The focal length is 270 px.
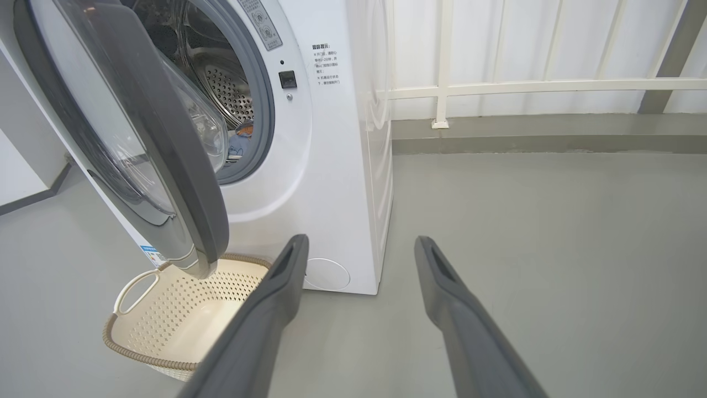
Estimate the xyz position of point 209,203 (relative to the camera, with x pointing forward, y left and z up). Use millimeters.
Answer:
(229, 123, -4)

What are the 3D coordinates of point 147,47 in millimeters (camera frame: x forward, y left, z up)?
(177, 140, 103)

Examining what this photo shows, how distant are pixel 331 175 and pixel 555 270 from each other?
0.544m

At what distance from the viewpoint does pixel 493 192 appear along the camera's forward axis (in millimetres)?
866

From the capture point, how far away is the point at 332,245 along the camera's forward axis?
49.8 cm

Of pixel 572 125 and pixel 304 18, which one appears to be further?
pixel 572 125

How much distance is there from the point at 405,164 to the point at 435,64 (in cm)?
39.9

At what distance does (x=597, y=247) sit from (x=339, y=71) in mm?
715

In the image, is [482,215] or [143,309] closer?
[143,309]

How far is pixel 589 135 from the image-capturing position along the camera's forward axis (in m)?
1.002

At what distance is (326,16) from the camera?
0.298 m

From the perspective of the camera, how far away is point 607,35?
896mm

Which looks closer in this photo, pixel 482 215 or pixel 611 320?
pixel 611 320

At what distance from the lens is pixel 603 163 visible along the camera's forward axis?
938 mm

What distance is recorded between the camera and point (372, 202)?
0.467m

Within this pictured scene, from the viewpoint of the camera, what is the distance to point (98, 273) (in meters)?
0.741

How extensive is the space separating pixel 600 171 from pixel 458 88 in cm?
57.3

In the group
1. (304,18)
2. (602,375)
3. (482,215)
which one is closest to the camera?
(304,18)

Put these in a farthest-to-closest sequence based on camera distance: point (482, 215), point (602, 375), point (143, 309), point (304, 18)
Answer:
point (482, 215), point (143, 309), point (602, 375), point (304, 18)

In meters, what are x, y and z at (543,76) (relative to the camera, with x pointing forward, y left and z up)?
(1.007, -0.728, 0.468)

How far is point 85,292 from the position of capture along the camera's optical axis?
0.686 meters

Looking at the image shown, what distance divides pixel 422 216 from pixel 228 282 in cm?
54.2

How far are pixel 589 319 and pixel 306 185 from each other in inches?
22.40
